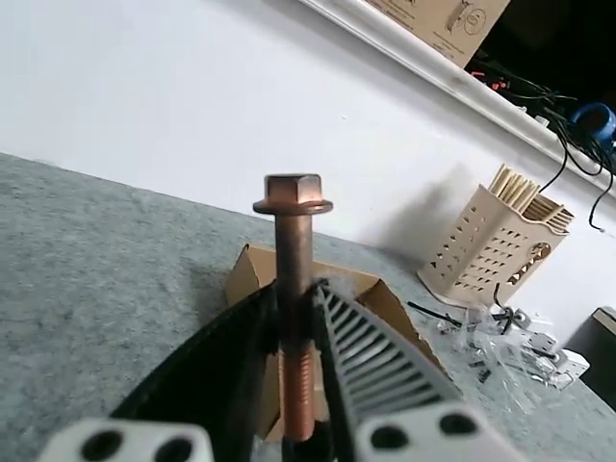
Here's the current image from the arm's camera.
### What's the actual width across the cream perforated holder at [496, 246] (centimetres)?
19.1 centimeters.

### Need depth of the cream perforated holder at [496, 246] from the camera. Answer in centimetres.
57.1 centimeters.

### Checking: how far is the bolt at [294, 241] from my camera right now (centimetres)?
10.9 centimeters.

